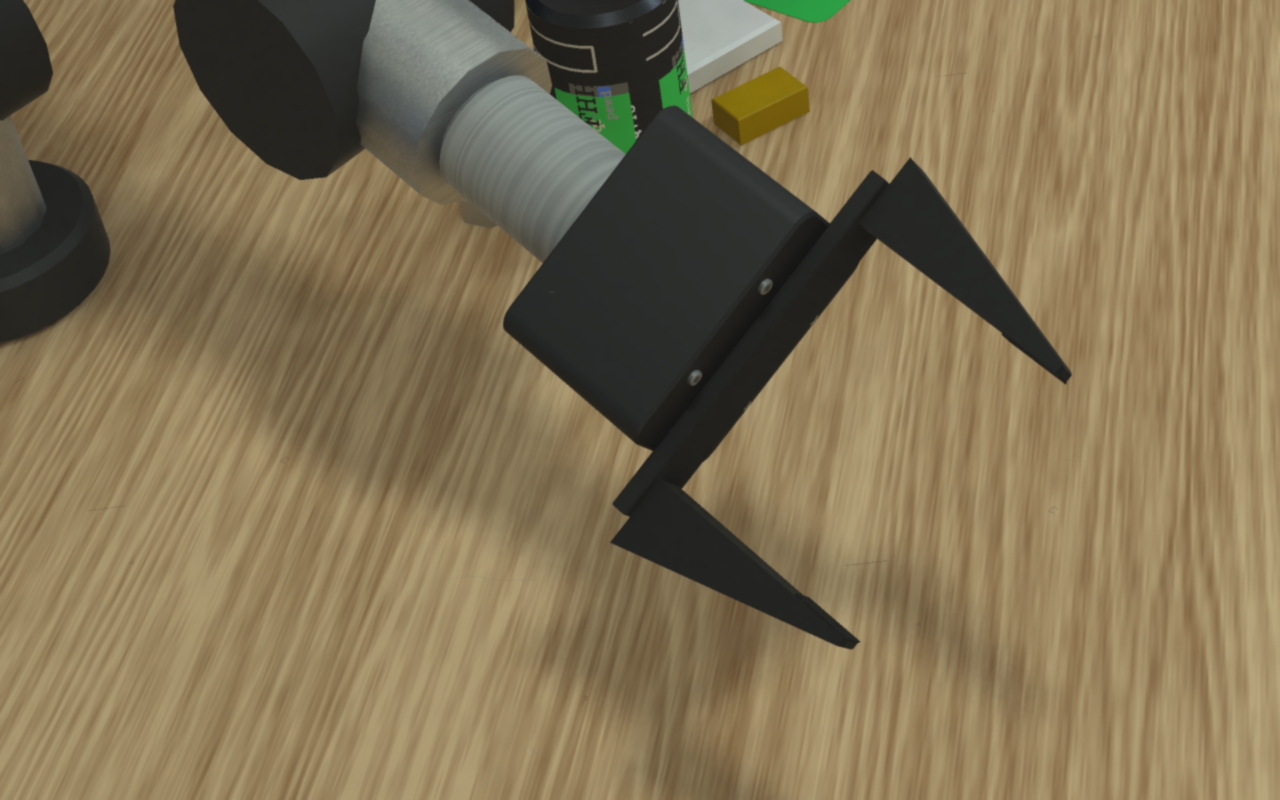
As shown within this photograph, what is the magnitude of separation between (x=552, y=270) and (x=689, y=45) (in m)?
0.448

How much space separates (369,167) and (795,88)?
21.2cm

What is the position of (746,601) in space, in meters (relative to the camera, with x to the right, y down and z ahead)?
(0.031, 0.059, 0.638)

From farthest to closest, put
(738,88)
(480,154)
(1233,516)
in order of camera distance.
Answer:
(738,88)
(1233,516)
(480,154)

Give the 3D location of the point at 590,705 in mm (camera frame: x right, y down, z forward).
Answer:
(-18, 113, 804)

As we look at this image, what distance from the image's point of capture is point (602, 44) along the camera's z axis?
0.922m

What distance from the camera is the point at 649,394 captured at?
637mm

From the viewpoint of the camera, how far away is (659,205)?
647mm

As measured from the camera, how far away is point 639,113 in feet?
3.114

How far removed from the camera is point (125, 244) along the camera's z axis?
1.042m

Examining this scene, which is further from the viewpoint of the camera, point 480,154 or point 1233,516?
point 1233,516

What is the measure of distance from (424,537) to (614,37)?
22.8cm

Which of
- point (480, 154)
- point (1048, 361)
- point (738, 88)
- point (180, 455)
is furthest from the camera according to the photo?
point (738, 88)

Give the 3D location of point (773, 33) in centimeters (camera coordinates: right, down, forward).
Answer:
(6.7, -18.4, 108.9)

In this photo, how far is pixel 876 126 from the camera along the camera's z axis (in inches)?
40.86

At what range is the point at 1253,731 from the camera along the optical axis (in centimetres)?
76.0

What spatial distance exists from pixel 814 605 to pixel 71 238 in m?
0.494

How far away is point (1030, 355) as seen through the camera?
61.9 centimetres

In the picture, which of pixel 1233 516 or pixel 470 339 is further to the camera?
pixel 470 339

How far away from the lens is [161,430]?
0.942 metres

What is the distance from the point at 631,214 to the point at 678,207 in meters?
0.015

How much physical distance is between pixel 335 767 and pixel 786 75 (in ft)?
1.404

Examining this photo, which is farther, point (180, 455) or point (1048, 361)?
point (180, 455)
